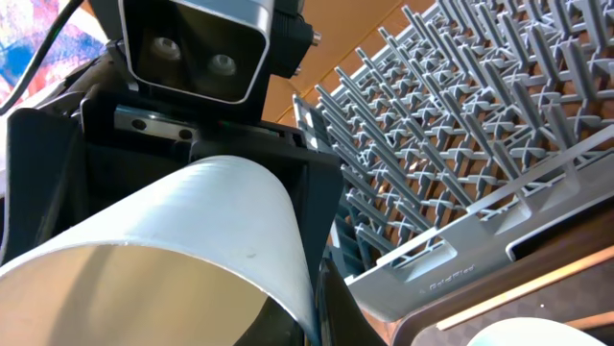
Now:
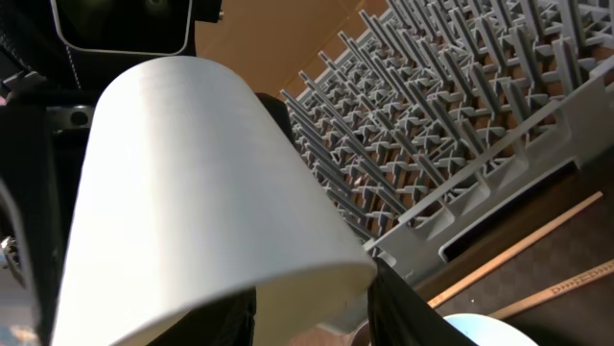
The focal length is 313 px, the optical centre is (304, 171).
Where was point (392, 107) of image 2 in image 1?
[458, 89]
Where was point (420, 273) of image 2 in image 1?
[482, 268]
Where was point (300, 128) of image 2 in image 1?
[355, 107]
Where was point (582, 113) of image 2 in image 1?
out of view
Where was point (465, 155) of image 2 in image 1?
[544, 146]
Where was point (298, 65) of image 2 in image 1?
[354, 42]
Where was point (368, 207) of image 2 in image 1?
[424, 194]
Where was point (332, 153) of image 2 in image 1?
[386, 135]
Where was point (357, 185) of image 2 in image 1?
[412, 170]
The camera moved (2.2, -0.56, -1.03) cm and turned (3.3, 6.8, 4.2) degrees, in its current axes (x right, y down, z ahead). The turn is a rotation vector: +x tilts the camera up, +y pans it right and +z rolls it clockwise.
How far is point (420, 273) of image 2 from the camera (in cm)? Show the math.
Same point in image 1: (482, 268)
Lens distortion: small
With the camera's turn undone = (482, 268) rotated by (-3.3, -6.8, -4.2) degrees = (445, 270)
Disparity in x = 445 − 420 = 25 px
Pixels from centre = 445 − 304 = 141 px
Depth = (focal length × move right − pixels from centre × move ahead) / disparity = (313 × 2.2 − 141 × (-1.03)) / 25 = (688.6 − (-145.23)) / 25 = 833.83 / 25 = 33.4 cm
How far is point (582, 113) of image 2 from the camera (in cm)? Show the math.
Same point in image 1: out of view, so can't triangulate
Estimated depth ≈ 24.9 cm
